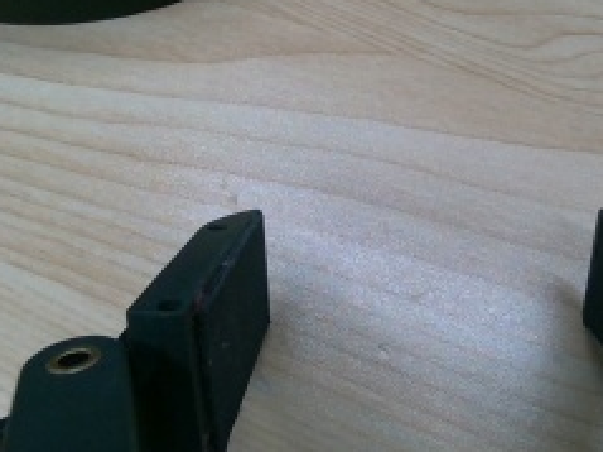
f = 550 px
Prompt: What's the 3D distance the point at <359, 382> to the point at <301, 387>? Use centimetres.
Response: approximately 1.1 centimeters

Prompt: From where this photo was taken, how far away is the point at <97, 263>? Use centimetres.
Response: approximately 11.9 centimeters

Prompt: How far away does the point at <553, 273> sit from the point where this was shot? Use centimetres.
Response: approximately 10.3 centimeters

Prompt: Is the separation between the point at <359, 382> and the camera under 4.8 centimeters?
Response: no

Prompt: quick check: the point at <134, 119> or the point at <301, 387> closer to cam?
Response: the point at <301, 387>

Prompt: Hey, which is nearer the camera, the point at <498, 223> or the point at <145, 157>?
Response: the point at <498, 223>

